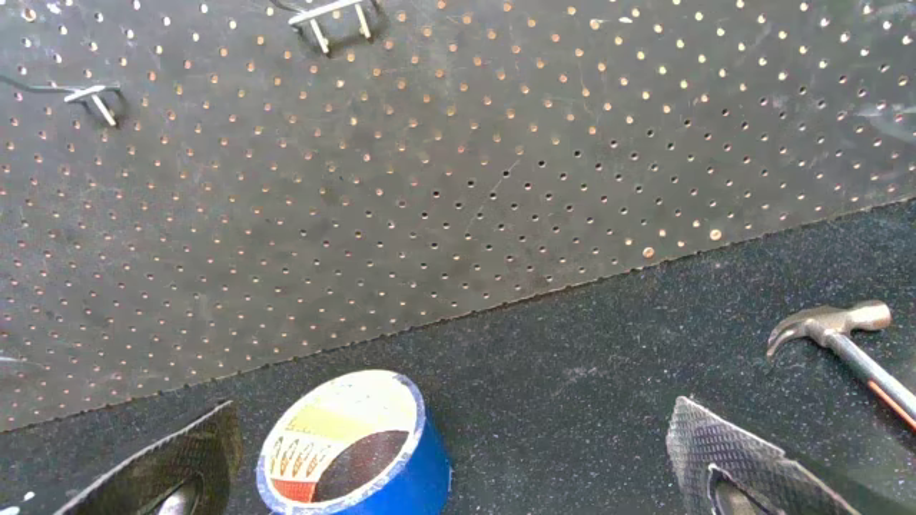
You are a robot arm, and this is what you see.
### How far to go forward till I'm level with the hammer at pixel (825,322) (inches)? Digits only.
5.4

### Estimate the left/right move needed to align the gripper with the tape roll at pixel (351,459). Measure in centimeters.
left: 6.7

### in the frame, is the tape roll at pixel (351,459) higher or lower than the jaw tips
lower

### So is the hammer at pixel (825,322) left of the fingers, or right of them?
right

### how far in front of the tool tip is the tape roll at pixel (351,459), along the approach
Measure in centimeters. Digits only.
12.1

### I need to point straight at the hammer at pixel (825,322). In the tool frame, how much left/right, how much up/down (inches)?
right: 7.8, down: 3.0

